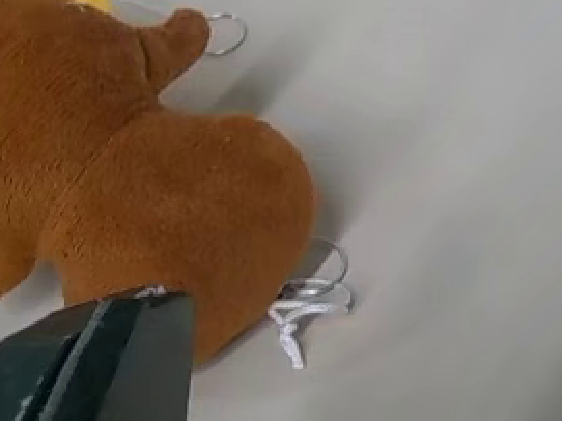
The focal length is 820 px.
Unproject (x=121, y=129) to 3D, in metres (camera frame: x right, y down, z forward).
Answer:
(-0.033, -0.017, 0.179)

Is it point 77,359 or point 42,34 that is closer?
point 77,359

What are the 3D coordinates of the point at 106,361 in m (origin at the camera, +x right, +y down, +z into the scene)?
(-0.015, 0.013, 0.074)

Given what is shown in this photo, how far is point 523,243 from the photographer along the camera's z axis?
19.8 cm

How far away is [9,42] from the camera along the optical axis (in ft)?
0.62

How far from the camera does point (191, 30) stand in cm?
20.4

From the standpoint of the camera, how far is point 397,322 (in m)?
0.20

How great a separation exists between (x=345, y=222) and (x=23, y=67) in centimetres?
8.6

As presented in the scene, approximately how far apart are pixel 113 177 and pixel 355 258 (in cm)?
6.6

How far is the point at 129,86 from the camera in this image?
184 millimetres

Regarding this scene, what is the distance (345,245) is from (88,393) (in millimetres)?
145

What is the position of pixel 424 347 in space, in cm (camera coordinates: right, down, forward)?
(3.4, 3.3, 19.0)

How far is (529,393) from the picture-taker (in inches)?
6.94

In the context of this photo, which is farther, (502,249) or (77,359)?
(502,249)

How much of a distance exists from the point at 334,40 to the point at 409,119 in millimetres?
40

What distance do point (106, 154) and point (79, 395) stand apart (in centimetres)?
11.2

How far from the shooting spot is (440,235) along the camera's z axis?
206 mm

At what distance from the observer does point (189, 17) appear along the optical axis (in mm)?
206

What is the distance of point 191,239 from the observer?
0.17 metres

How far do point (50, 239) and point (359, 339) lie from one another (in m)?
0.07

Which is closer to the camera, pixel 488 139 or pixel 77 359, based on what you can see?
pixel 77 359
